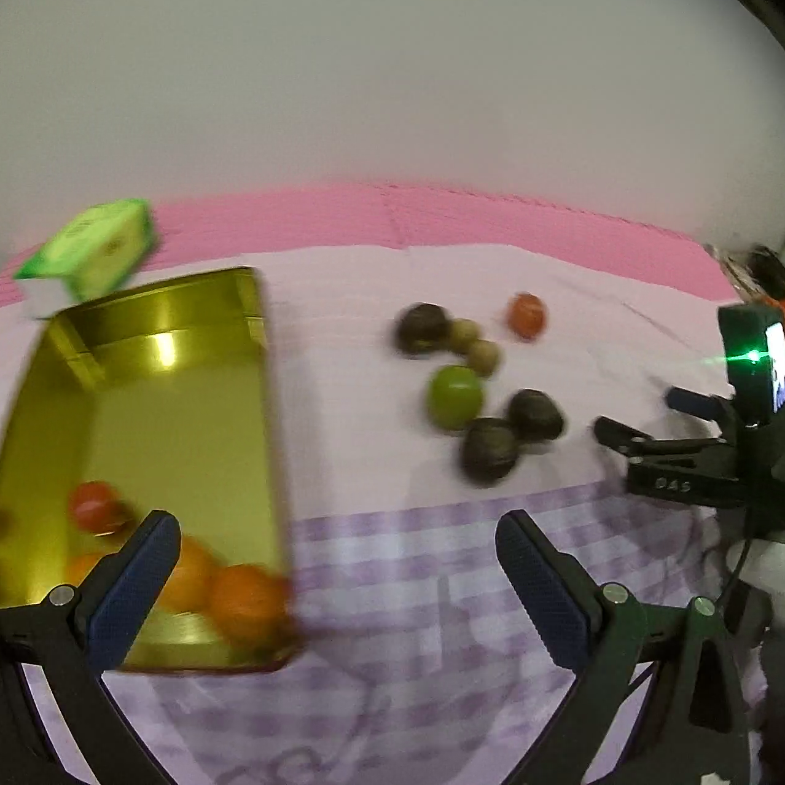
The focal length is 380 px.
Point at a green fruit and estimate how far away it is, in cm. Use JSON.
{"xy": [455, 398], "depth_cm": 20.4}
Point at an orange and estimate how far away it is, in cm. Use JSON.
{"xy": [247, 609], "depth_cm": 13.8}
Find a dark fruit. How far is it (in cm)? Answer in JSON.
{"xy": [533, 414], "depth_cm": 20.2}
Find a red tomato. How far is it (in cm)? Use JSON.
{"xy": [96, 511], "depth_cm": 16.8}
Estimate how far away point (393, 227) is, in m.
0.356
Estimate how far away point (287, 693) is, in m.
0.144
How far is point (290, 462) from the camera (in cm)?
21.6
